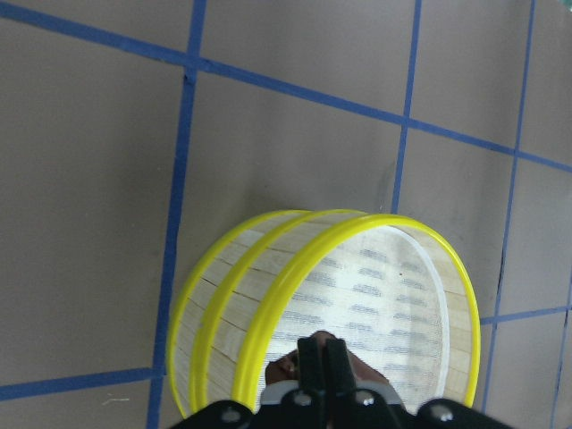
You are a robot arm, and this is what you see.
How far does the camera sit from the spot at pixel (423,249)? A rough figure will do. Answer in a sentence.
Along the camera's viewing axis, the spot at pixel (423,249) is 0.33 meters out.
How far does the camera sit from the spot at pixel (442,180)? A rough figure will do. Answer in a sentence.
Along the camera's viewing axis, the spot at pixel (442,180) is 0.49 meters out.
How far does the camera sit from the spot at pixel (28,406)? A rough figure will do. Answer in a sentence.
Along the camera's viewing axis, the spot at pixel (28,406) is 0.27 meters out.
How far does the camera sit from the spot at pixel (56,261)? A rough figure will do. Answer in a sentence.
Along the camera's viewing axis, the spot at pixel (56,261) is 0.27 meters out.
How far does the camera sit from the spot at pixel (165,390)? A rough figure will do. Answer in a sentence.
Along the camera's viewing axis, the spot at pixel (165,390) is 0.32 meters out.
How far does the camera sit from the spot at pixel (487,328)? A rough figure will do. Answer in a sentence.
Along the camera's viewing axis, the spot at pixel (487,328) is 0.58 meters out.
